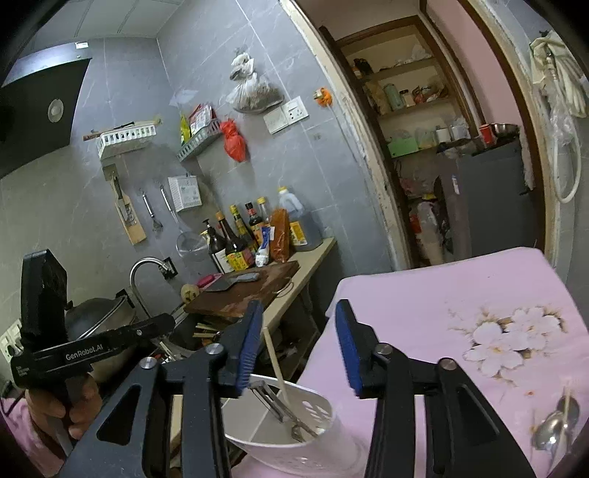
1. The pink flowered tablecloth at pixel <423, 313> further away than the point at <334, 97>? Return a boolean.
False
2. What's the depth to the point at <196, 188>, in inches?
36
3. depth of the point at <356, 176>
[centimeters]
74
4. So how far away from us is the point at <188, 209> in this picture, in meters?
0.92
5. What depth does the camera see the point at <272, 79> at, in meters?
0.68
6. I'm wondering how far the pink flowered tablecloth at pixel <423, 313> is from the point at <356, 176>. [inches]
21
